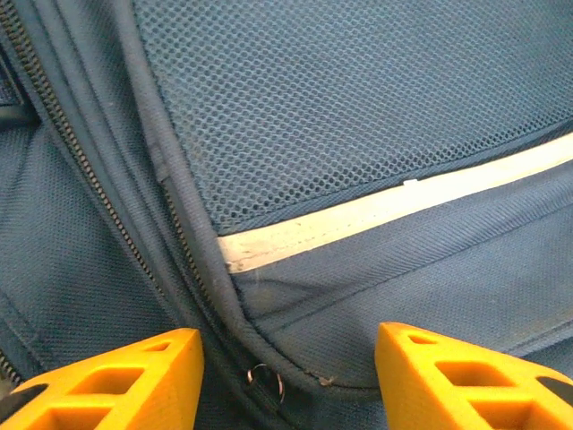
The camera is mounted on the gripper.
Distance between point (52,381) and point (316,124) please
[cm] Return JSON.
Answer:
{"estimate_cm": 7.7}
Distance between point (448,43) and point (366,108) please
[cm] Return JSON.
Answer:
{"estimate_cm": 3.9}
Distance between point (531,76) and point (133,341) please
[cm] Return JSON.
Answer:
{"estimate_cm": 14.8}
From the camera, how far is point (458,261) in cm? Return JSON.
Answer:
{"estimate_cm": 10.4}
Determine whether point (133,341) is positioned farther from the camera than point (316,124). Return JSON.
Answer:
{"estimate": true}
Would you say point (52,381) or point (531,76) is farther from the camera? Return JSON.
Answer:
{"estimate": "point (531,76)"}
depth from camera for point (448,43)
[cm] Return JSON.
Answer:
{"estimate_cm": 10.1}
